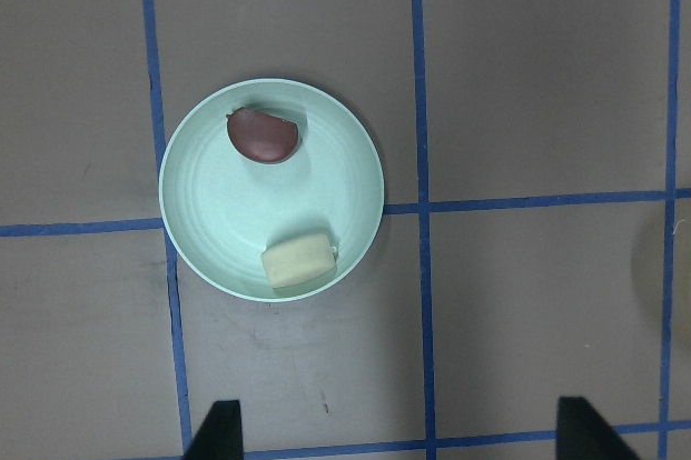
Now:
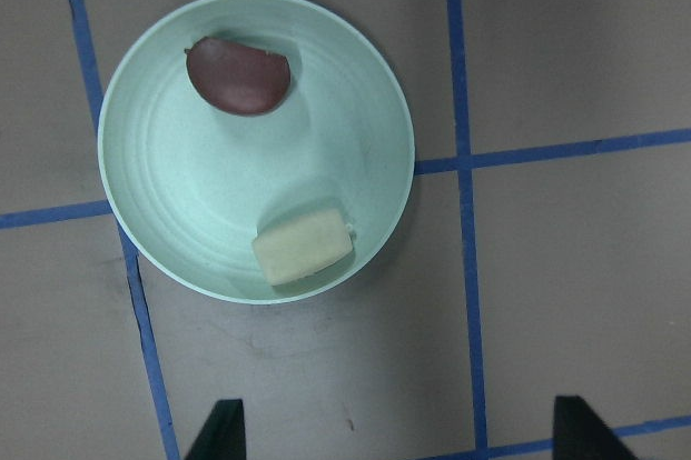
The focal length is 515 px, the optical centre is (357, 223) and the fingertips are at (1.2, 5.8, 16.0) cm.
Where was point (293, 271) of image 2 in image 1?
[289, 277]
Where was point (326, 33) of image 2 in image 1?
[326, 109]
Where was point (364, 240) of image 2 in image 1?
[344, 260]
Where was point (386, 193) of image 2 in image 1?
[362, 226]
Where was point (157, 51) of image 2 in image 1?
[207, 115]
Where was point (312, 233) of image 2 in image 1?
[305, 250]
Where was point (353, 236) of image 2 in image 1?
[336, 256]
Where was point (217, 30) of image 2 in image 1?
[250, 103]
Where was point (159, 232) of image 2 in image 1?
[195, 243]
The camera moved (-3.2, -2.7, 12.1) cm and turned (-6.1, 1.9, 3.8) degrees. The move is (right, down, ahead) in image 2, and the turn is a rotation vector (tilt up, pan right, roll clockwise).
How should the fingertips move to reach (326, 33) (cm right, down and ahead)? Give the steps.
Same point in image 1: (326, 109)
Lens distortion: small
Corrected for the turn = (326, 109) rotated by (6.1, -1.9, -3.8) degrees = (298, 52)
Shift in x = 298 - 326 = -28 px
Pixels from centre = 298 - 357 = -59 px
Depth = (focal length * move right - pixels from centre * move ahead) / shift = (515 * (-3.2) - (-59) * 12.1) / (-28) = (-1648 - (-713.9)) / (-28) = -934.1 / (-28) = 33.4 cm
Right of the camera = (x - centre x) * depth / focal length = (326 - 357) * 33.4 / 515 = -2.0 cm
Down from the camera = (y - centre y) * depth / focal length = (33 - 223) * 33.4 / 515 = -12.3 cm
Offset = (right, down, depth) - fingertips = (-2.0, -12.3, 33.4) - (1.2, 5.8, 16.0) = (-3.2, -18.1, 17.4) cm
Between the fingers? no
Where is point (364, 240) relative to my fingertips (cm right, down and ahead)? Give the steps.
Same point in image 1: (344, 260)
Lens distortion: small
Corrected for the turn = (344, 260) rotated by (6.1, -1.9, -3.8) degrees = (328, 206)
Shift in x = 328 - 364 = -36 px
Pixels from centre = 328 - 357 = -29 px
Depth = (focal length * move right - pixels from centre * move ahead) / shift = (515 * (-3.2) - (-29) * 12.1) / (-36) = (-1648 - (-350.9)) / (-36) = -1297.1 / (-36) = 36.0 cm
Right of the camera = (x - centre x) * depth / focal length = (364 - 357) * 36.0 / 515 = 0.5 cm
Down from the camera = (y - centre y) * depth / focal length = (240 - 223) * 36.0 / 515 = 1.2 cm
Offset = (right, down, depth) - fingertips = (0.5, 1.2, 36.0) - (1.2, 5.8, 16.0) = (-0.7, -4.6, 20.0) cm
Between the fingers? no
